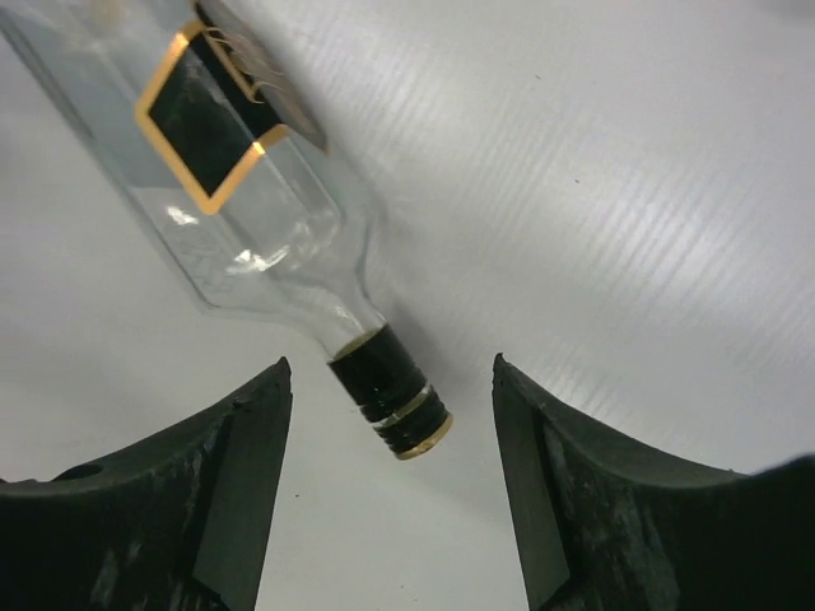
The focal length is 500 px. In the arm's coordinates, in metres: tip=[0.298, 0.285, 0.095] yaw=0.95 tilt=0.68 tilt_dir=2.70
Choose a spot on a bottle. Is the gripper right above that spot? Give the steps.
Bottle: pixel (208, 140)
Spot straight below the gripper: (422, 314)
Offset right in the image ≈ -0.059 m
Offset up in the image ≈ 0.071 m
Image right, in the arm's axes = (cos(yaw), sin(yaw)) = (cos(0.95), sin(0.95)) = (0.582, 0.813)
Image up, in the arm's axes = (-sin(yaw), cos(yaw)) = (-0.813, 0.582)
Move = offset right · image right + offset up · image up = -0.059 · (0.582, 0.813) + 0.071 · (-0.813, 0.582) = (-0.092, -0.007) m
Target = tip + move = (0.298, 0.285) + (-0.092, -0.007) = (0.206, 0.278) m
Length of the move = √((-0.092)² + (-0.007)²) = 0.092 m
Lined up (within 0.02 m)? 0.092 ≥ 0.02, so no
